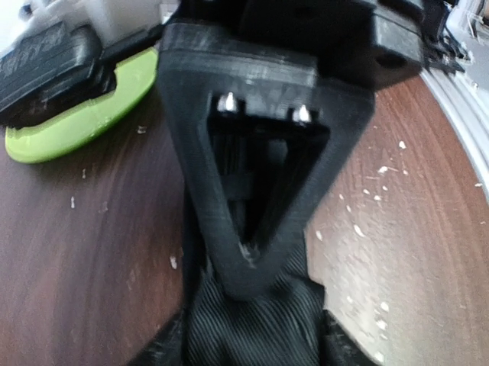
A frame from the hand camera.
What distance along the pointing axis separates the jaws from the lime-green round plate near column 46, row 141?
4 inches

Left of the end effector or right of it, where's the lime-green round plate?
left

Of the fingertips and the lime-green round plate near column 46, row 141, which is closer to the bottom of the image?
the fingertips

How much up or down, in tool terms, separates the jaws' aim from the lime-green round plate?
2 inches up

